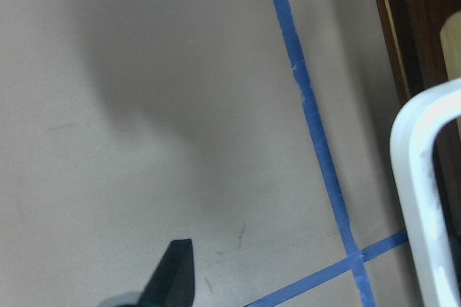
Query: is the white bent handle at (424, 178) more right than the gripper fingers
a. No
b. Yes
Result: b.
